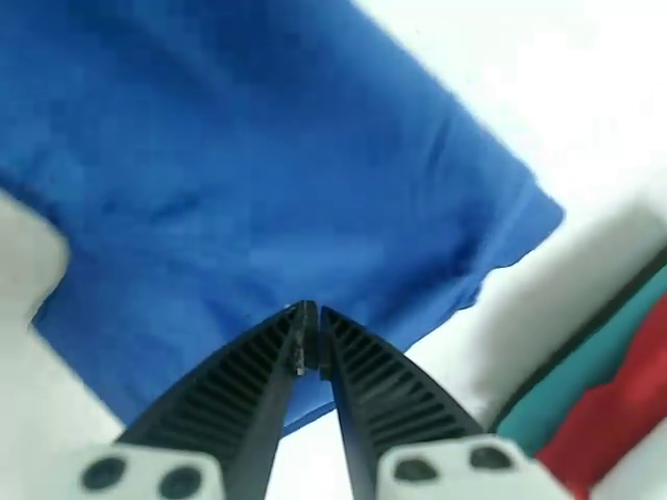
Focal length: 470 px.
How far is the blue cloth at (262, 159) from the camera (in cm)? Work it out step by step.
Physical size ≈ 17.9 cm
Edge pixels: (46, 217), (462, 106)
Size in pixels = √((462 - 46)² + (217 - 106)²) = 431 px
Distance from the camera = focal length × physical size / size in pixels = 470 × 17.9 / 431 = 19.5 cm
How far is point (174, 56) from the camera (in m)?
0.19
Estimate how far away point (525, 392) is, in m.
0.23
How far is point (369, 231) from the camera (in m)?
0.20
